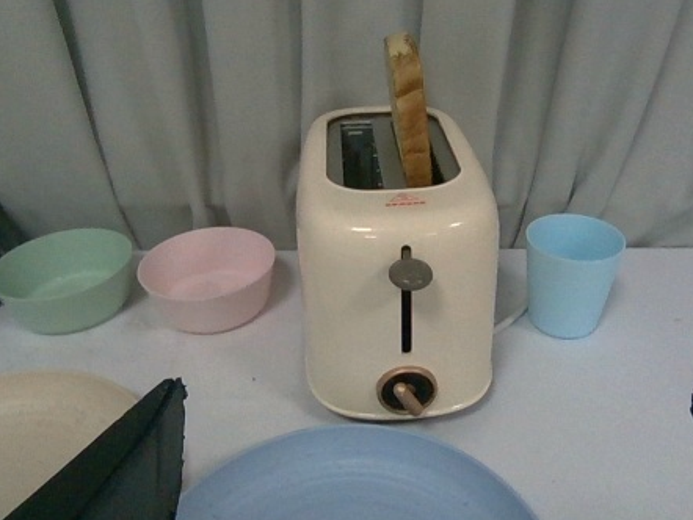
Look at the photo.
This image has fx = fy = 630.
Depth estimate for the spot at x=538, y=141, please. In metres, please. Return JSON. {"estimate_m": 0.546}
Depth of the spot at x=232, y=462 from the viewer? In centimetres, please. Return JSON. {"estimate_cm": 37.9}
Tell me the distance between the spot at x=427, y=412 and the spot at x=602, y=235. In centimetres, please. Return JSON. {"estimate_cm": 21.1}
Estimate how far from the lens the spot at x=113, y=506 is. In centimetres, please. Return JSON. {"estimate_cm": 8.1}
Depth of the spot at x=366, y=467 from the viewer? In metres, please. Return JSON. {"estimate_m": 0.391}
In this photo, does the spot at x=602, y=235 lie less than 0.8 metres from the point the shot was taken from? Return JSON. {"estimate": true}
